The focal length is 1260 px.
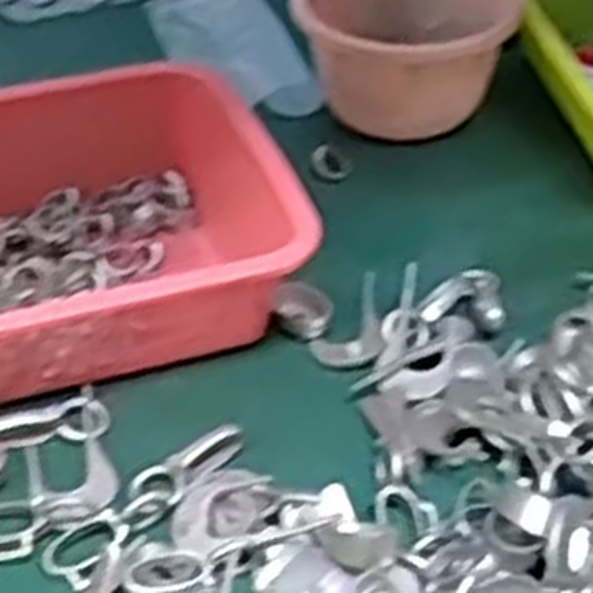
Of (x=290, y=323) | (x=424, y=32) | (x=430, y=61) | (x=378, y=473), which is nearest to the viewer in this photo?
(x=378, y=473)

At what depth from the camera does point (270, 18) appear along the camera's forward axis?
3.326 feet

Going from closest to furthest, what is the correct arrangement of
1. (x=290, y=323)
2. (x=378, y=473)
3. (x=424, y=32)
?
(x=378, y=473) < (x=290, y=323) < (x=424, y=32)

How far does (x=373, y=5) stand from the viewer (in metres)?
0.934

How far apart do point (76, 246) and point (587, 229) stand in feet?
1.083

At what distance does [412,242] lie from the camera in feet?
2.698

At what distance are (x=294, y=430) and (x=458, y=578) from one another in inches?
6.01

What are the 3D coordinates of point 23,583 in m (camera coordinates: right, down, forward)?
(-0.127, 0.134, 0.580)

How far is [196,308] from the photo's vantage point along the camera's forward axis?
69.8 cm

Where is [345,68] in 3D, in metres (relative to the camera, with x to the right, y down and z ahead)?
(0.033, -0.156, 0.873)

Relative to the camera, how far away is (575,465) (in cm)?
60.1

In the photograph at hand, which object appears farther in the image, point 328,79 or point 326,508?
point 328,79

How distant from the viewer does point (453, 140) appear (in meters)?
0.871

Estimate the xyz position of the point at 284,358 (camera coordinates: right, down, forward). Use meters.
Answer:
(-0.007, 0.035, 0.704)

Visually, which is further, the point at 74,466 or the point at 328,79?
the point at 328,79

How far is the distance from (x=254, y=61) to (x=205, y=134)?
0.231 metres

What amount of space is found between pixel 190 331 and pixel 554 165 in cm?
31.3

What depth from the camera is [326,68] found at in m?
0.890

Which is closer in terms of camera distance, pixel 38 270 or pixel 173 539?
pixel 173 539

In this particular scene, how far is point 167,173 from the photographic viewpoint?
0.811m

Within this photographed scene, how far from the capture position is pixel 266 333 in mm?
704

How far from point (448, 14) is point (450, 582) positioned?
0.498 m

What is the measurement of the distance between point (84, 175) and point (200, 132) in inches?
3.20
